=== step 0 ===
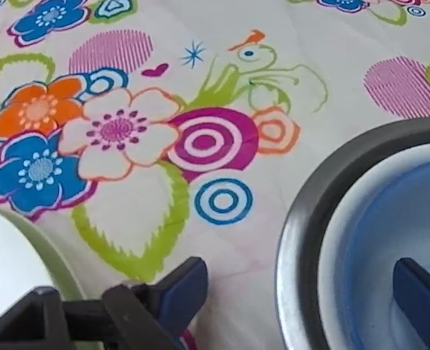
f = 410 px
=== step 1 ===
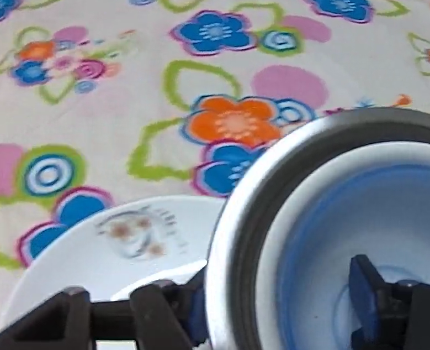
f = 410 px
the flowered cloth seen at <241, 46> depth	370 mm
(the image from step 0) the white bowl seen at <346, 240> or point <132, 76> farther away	point <132, 76>
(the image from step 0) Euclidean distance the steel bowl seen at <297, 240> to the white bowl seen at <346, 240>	16 mm
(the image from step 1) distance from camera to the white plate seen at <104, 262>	212 mm
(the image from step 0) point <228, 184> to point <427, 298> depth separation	96 mm
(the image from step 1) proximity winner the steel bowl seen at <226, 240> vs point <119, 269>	the steel bowl seen at <226, 240>
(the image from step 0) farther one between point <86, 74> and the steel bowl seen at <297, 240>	point <86, 74>
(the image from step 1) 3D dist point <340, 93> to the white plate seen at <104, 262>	236 mm
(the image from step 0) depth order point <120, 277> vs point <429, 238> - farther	point <120, 277>
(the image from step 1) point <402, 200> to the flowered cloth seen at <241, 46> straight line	267 mm
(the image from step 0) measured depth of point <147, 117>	234 mm
